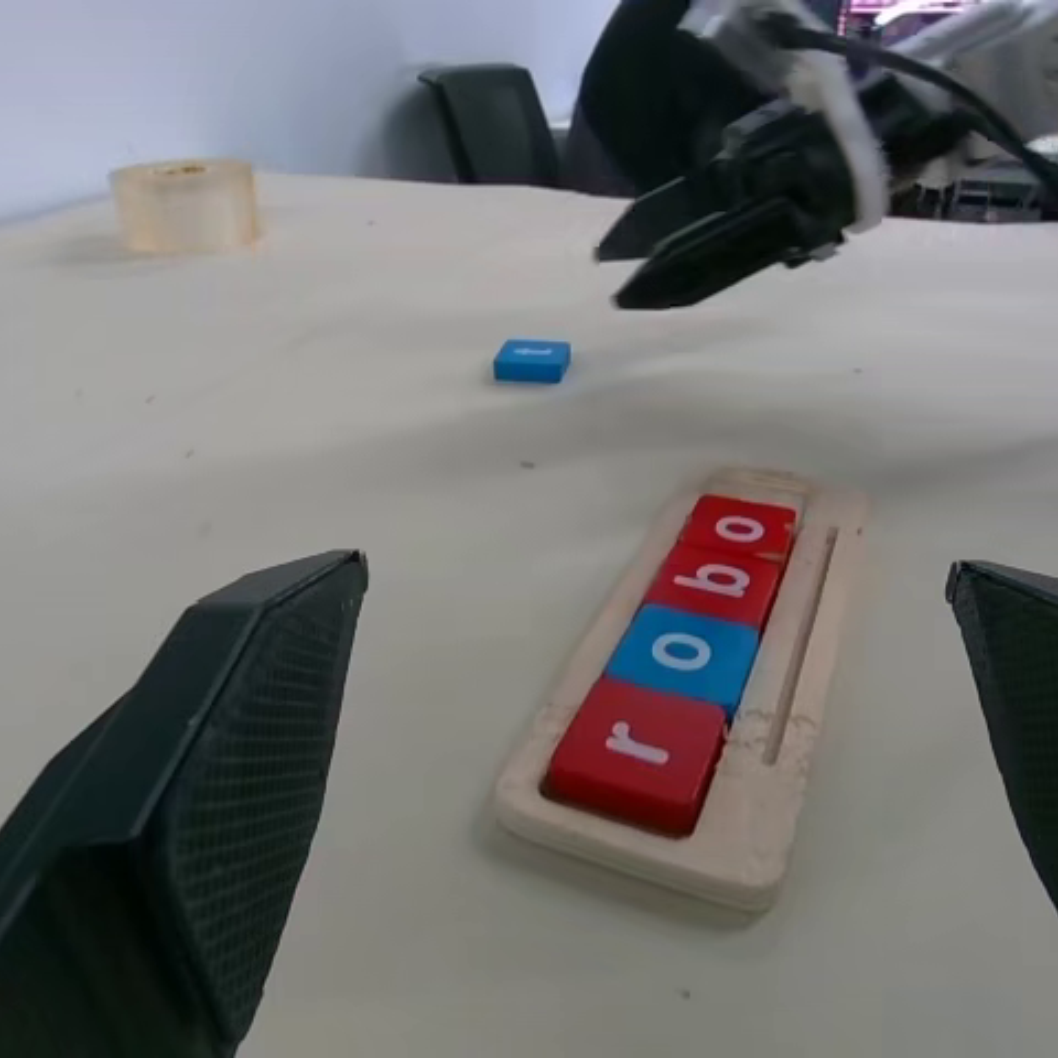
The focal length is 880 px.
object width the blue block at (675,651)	3cm
